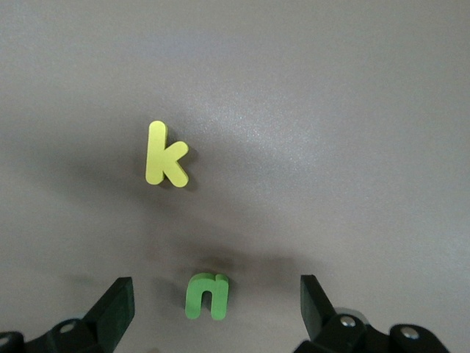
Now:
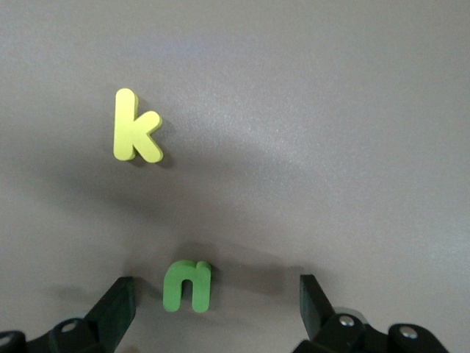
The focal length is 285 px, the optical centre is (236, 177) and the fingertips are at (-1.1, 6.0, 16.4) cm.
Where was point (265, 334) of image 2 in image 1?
[273, 338]
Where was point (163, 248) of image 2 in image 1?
[186, 261]
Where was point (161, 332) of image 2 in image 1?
[183, 336]
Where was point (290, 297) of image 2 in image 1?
[291, 298]
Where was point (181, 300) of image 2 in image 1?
[201, 309]
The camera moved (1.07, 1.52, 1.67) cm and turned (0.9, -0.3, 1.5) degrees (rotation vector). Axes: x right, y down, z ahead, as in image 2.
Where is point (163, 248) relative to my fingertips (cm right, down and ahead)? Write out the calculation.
In image 1: (186, 261)
Lens distortion: small
With the camera's turn undone = (186, 261) rotated by (-0.9, 0.3, -1.5) degrees = (190, 267)
Shift in x = 190 - 163 = 27 px
Pixels from centre = 190 - 236 = -46 px
Depth = (focal length · move right - pixels from centre · move ahead) / shift = (285 · 1.07 - (-46) · 1.67) / 27 = (304.95 - (-76.82)) / 27 = 381.77 / 27 = 14.1 cm
Right of the camera = (x - centre x) · depth / focal length = (163 - 236) · 14.1 / 285 = -3.6 cm
Down from the camera = (y - centre y) · depth / focal length = (248 - 177) · 14.1 / 285 = 3.5 cm
Offset = (right, down, depth) - fingertips = (-3.6, 3.5, 14.1) - (-1.1, 6.0, 16.4) = (-2.5, -2.5, -2.3) cm
If I closed now, would that point be between the fingertips? no
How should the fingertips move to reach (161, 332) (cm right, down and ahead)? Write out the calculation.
In image 1: (183, 336)
Lens distortion: small
With the camera's turn undone = (183, 336) rotated by (-0.9, 0.3, -1.5) degrees = (188, 343)
Shift in x = 188 - 161 = 27 px
Pixels from centre = 188 - 236 = -48 px
Depth = (focal length · move right - pixels from centre · move ahead) / shift = (285 · 1.07 - (-48) · 1.67) / 27 = (304.95 - (-80.16)) / 27 = 385.11 / 27 = 14.3 cm
Right of the camera = (x - centre x) · depth / focal length = (161 - 236) · 14.3 / 285 = -3.8 cm
Down from the camera = (y - centre y) · depth / focal length = (332 - 177) · 14.3 / 285 = 7.8 cm
Offset = (right, down, depth) - fingertips = (-3.8, 7.8, 14.3) - (-1.1, 6.0, 16.4) = (-2.7, 1.8, -2.1) cm
If I closed now, would that point be between the fingertips? maybe
